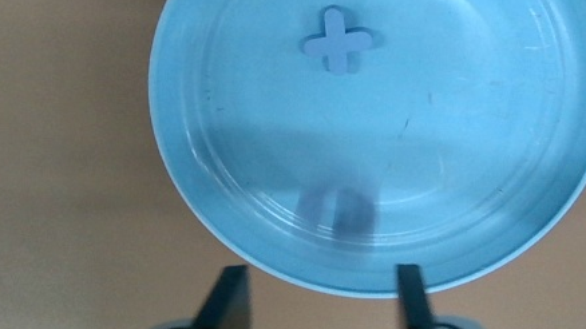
- Please say if the blue plate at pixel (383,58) is on the left or right of the tool.
- right
- For the hand to aim right at the blue plate, up or down according to its camera?
- up
- What is the forward (approach-axis) distance from the jaw tips to the blue plate, in centimetres?
- 7.7 cm
